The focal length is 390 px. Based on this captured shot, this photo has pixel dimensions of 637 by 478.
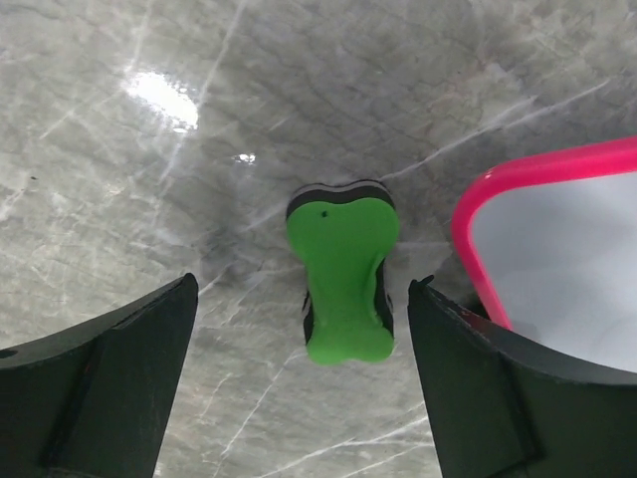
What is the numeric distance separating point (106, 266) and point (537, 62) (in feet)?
0.570

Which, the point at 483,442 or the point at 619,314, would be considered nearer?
the point at 483,442

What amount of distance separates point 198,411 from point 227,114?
158mm

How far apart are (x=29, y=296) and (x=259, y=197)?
0.115m

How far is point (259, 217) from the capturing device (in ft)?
0.486

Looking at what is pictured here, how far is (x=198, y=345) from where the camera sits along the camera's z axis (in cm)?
18.2

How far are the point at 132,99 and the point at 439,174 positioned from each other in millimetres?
107

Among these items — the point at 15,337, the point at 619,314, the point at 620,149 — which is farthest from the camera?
the point at 15,337

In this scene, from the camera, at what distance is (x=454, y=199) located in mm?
144

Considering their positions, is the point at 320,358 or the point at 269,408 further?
the point at 269,408

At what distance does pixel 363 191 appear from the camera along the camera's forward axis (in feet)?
0.428

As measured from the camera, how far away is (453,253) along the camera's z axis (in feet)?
0.510

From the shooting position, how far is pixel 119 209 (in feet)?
0.482

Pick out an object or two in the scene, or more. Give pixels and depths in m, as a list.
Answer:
- green eraser (343, 279): 0.137 m

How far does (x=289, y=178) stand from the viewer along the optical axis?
0.140 meters

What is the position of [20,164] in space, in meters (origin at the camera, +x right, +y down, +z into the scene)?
(-0.106, -0.028, 0.138)

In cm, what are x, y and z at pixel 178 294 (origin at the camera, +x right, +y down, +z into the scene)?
(-4.5, 1.7, 12.8)

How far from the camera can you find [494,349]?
8.7 centimetres
